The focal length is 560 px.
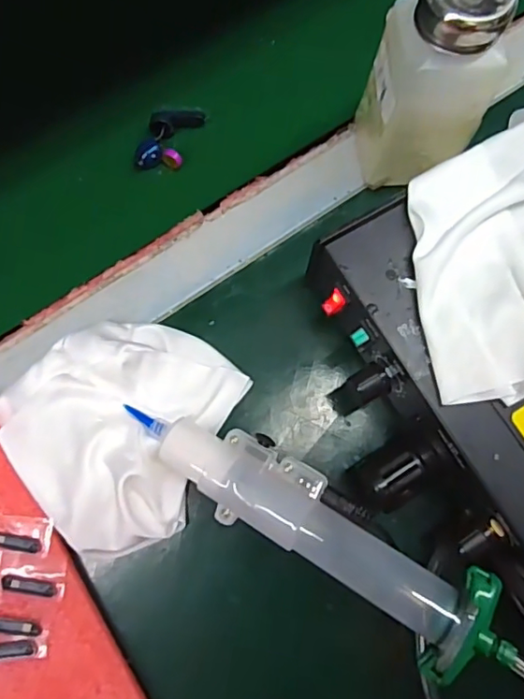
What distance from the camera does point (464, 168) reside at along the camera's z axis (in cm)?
27.5

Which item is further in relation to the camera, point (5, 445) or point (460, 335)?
point (5, 445)

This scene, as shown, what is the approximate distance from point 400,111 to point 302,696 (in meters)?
0.349

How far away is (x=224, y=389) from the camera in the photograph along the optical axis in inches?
12.16

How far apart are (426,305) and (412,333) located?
0.015 meters

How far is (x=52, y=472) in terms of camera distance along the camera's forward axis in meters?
0.287

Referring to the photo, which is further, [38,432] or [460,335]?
[38,432]

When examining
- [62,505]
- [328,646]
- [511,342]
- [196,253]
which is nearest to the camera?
[511,342]

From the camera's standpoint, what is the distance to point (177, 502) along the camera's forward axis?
0.295 metres

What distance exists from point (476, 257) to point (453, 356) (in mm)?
53

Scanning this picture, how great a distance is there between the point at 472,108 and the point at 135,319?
21.4 cm

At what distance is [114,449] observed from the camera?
28.8 centimetres

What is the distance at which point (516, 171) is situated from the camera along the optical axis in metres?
0.275

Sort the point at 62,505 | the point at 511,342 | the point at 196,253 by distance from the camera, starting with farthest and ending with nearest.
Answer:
the point at 196,253 > the point at 62,505 > the point at 511,342

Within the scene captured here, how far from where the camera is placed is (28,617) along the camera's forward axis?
0.923 ft

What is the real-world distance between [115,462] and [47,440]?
40mm

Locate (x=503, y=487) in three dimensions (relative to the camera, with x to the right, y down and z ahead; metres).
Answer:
(0.108, 0.061, 0.253)

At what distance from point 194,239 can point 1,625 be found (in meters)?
0.227

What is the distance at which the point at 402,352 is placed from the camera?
0.264 m

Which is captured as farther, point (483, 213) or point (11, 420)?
point (11, 420)

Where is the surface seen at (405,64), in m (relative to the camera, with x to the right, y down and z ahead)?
(0.069, -0.136, 0.258)

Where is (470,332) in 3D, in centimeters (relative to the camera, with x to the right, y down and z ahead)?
(9.6, -0.8, 25.7)

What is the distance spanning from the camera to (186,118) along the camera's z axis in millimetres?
343
